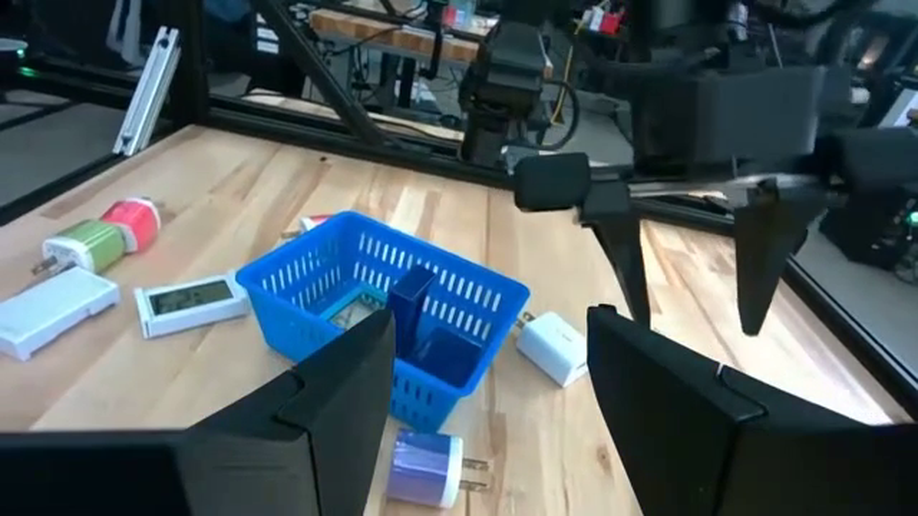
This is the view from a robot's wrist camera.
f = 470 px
Prompt: how far forward must the claw go to be level with the small white display at (190, 306)
Answer in mm. A rough figure will do.
Response: 174 millimeters more.

Prompt: Tell me which way, left or right, the TCP should go for the small white display at (190, 306).
Response: My answer: left.

